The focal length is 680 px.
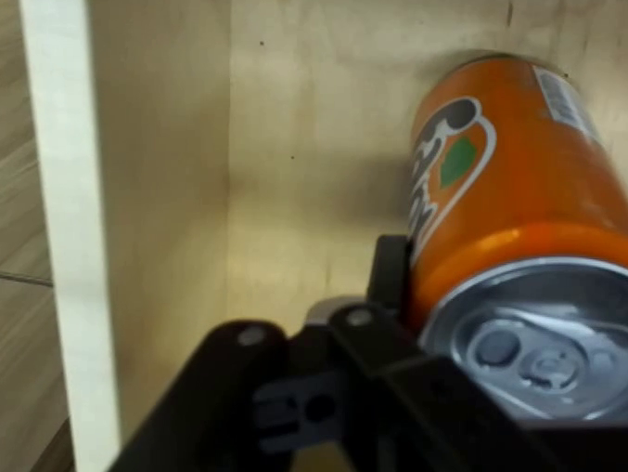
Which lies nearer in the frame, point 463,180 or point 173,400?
point 173,400

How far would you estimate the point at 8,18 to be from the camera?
729 mm

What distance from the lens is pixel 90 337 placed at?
18.8 centimetres

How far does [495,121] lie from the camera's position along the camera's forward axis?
16.4 centimetres

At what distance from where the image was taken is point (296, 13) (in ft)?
0.715

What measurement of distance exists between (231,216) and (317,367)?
14.6 centimetres

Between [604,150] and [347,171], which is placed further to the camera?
[347,171]

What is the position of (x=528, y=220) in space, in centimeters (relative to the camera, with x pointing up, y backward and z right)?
(0.3, -12.6, 4.1)

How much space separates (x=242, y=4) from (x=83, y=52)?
83mm

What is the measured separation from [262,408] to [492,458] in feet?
0.143

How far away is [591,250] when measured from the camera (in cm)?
12.1

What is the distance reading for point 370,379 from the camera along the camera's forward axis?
0.104 metres

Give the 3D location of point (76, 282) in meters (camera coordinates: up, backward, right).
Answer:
(-0.012, -0.181, -0.059)

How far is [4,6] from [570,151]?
760 mm

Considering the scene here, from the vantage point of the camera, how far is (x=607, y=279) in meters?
0.121

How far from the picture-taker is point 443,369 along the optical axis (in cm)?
10.0

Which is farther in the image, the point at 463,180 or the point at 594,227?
the point at 463,180

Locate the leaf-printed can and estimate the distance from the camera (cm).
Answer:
(527,177), 13.9 cm
